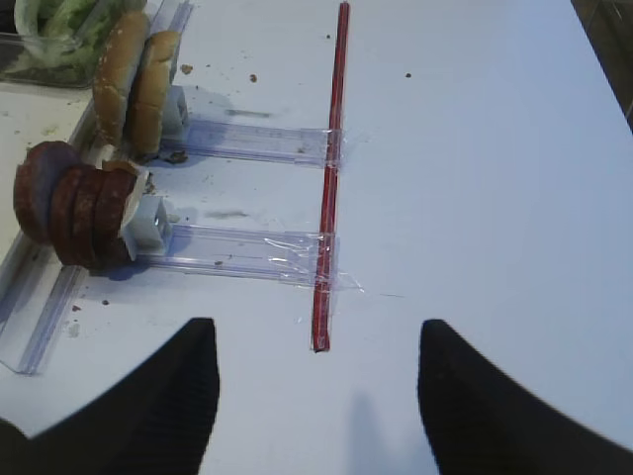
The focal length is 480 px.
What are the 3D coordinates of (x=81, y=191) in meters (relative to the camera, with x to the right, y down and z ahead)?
(-0.131, -0.017, 0.269)

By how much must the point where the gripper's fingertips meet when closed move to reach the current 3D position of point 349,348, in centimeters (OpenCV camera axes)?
(1.8, 5.0, 16.4)

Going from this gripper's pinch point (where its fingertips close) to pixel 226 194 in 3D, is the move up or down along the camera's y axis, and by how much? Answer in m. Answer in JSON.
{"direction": "up", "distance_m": 0.046}

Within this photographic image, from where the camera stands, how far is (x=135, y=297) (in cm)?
29.6

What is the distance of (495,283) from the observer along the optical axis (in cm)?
32.2

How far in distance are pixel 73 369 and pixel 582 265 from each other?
1.075ft

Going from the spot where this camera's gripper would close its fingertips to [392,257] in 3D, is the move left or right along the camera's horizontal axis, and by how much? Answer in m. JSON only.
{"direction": "right", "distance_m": 0.050}

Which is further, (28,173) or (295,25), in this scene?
(295,25)

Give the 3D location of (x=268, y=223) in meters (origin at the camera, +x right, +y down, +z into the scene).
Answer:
(-0.035, 0.000, 0.336)

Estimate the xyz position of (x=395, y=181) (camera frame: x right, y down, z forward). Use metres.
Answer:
(0.058, -0.031, 0.368)

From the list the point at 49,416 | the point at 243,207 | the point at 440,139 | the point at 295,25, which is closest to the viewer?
the point at 49,416

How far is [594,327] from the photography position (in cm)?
30.8

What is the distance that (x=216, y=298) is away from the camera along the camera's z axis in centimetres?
30.0

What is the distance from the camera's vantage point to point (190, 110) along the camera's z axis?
0.40 m

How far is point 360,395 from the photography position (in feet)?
0.89

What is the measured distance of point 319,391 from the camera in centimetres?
27.0

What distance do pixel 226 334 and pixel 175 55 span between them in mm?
269

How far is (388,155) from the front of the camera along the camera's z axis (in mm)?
384

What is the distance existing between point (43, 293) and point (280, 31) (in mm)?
318

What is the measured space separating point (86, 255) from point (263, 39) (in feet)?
0.93

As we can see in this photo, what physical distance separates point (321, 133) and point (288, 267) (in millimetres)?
130

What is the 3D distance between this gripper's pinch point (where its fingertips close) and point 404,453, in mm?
142

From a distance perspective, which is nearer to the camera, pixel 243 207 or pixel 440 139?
pixel 243 207

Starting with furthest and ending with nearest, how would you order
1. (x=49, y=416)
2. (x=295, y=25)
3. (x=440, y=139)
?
1. (x=295, y=25)
2. (x=440, y=139)
3. (x=49, y=416)

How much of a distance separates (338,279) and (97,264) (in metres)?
0.14

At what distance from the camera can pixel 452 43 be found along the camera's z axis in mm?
484

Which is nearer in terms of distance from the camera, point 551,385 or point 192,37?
point 551,385
